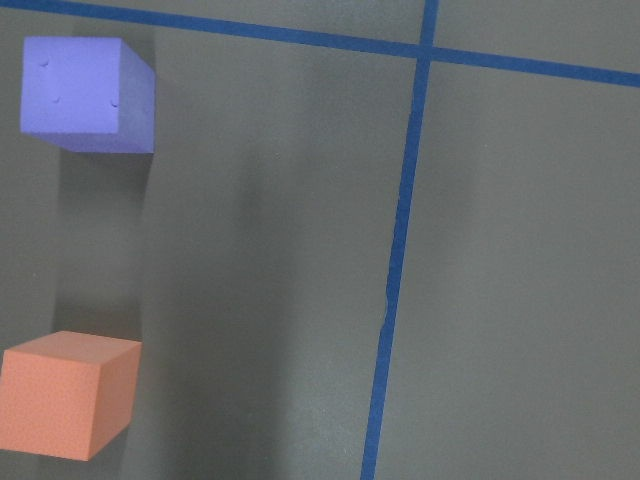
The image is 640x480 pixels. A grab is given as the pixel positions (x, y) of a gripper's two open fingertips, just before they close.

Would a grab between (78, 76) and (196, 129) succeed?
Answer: No

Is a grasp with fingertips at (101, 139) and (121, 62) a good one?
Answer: No

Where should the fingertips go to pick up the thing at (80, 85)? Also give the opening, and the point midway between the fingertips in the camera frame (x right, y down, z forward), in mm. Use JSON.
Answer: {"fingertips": [[82, 35], [99, 164]], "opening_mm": 90, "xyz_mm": [-157, -95, 315]}

